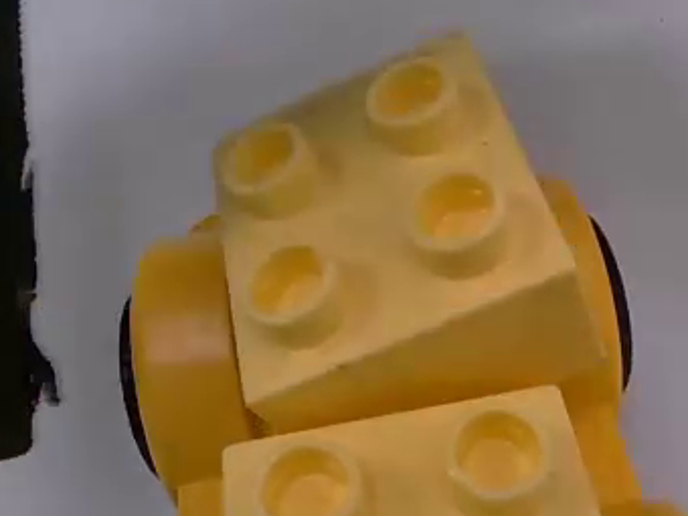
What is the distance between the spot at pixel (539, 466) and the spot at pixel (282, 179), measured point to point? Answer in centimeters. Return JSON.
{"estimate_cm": 4}

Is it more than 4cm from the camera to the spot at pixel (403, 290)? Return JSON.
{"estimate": true}

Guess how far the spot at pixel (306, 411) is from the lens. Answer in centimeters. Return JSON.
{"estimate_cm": 8}

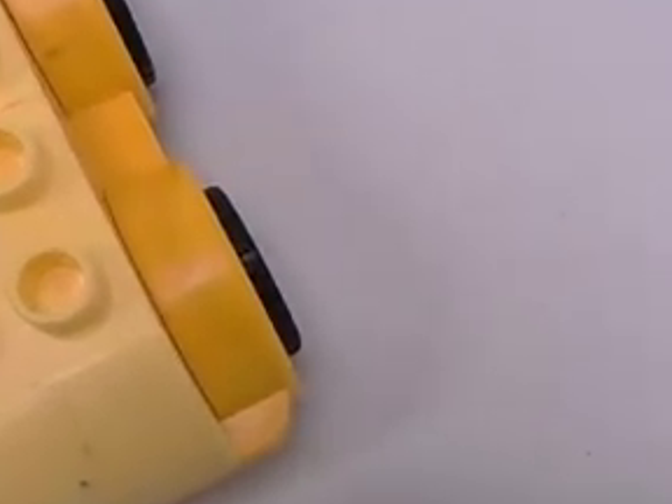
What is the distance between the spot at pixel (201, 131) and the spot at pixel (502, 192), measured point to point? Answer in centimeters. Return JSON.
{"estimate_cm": 5}

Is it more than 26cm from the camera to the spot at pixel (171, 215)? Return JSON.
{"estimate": false}

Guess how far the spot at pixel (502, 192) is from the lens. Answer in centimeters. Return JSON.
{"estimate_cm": 15}

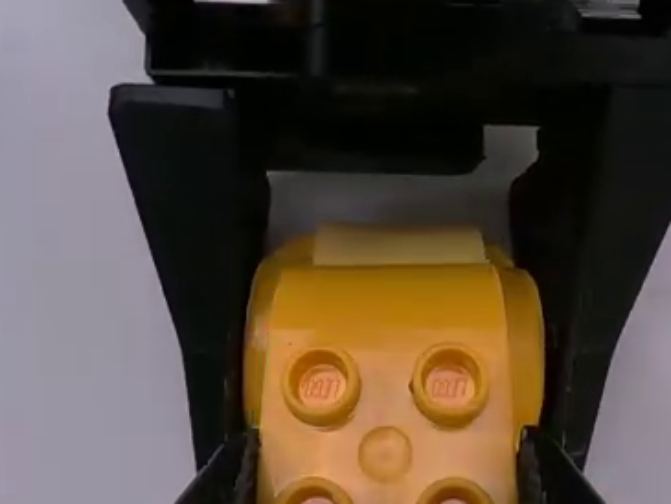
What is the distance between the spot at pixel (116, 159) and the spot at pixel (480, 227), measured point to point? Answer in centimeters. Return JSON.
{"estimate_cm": 10}

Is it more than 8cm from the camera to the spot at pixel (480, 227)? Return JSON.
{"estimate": true}

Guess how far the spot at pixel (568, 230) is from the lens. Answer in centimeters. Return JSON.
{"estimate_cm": 12}

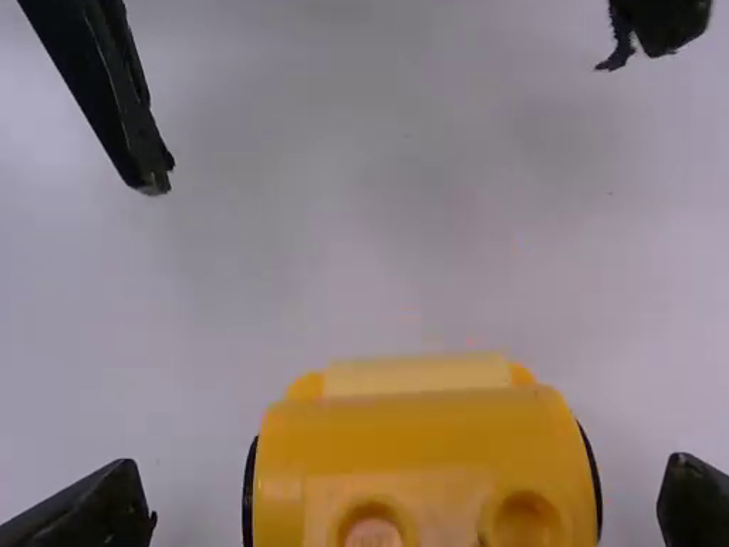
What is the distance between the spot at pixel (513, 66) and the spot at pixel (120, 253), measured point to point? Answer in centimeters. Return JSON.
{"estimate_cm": 15}

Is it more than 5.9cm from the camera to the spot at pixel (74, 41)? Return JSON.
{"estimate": true}

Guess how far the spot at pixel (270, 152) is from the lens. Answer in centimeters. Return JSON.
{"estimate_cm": 18}

